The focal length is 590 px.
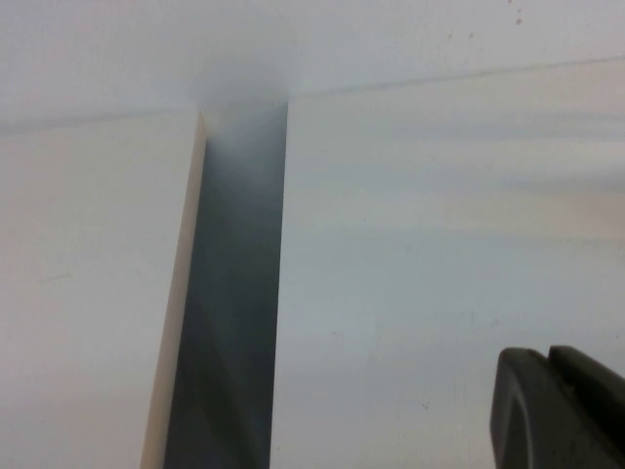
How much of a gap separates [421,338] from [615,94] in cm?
34.0

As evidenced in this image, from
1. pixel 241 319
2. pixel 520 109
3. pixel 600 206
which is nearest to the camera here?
pixel 600 206

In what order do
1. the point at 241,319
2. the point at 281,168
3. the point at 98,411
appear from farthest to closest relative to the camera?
the point at 241,319
the point at 281,168
the point at 98,411

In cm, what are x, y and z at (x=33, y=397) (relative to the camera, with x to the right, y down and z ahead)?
(-16.1, 9.1, 34.9)

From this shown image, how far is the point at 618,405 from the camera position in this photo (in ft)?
0.287

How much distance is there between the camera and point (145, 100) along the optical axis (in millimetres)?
615

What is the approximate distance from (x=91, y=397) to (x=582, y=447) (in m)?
0.318

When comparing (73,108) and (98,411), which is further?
(73,108)

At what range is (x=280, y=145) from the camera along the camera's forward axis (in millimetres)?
642

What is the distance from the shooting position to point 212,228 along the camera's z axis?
0.713 m

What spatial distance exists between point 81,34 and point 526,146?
0.426 meters

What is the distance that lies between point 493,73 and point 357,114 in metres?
0.143

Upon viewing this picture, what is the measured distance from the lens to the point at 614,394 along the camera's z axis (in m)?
0.091

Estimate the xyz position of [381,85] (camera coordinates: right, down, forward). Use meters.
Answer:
(0.073, -0.159, 0.598)

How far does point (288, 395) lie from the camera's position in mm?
322

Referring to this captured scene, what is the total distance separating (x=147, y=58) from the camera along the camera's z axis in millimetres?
587

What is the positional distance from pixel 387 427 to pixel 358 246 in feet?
0.485

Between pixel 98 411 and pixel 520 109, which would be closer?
pixel 98 411

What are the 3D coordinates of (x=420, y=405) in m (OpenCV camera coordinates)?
(0.058, 0.084, 0.306)

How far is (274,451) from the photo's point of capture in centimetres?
29.6

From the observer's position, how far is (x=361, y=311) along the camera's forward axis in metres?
0.364

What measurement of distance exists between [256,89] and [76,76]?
0.594 feet
